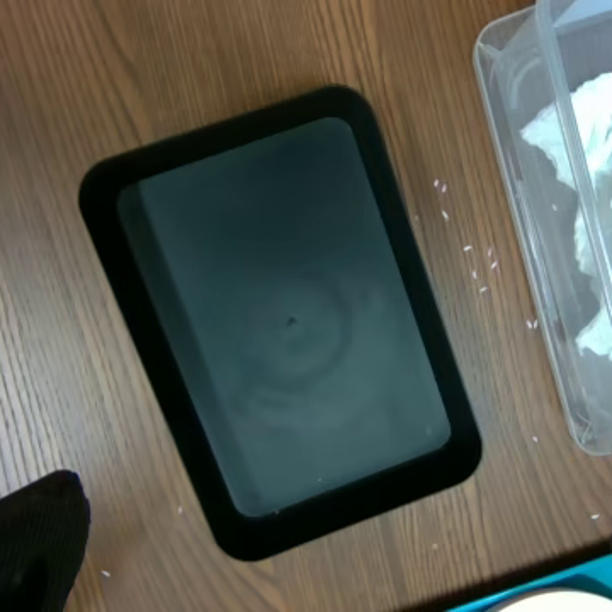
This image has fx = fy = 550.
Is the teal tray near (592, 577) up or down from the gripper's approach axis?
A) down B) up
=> A) down
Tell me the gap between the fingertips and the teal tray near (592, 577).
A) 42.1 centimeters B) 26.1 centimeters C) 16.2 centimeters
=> A) 42.1 centimeters
